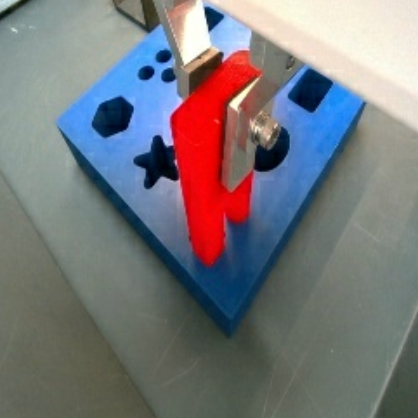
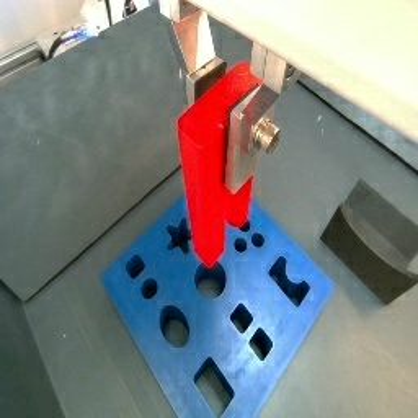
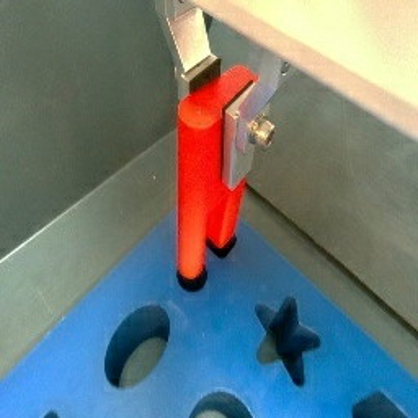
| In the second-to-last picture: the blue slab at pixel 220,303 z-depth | 34 centimetres. |
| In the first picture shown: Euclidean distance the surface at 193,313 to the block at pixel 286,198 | 11 centimetres. |
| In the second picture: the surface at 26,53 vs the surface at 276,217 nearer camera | The surface at 276,217. |
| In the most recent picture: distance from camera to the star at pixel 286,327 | 20 centimetres. |
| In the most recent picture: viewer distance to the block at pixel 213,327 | 17 centimetres. |
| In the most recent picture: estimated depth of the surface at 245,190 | 31 centimetres. |
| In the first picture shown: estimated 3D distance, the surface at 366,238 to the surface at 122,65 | 28 centimetres. |
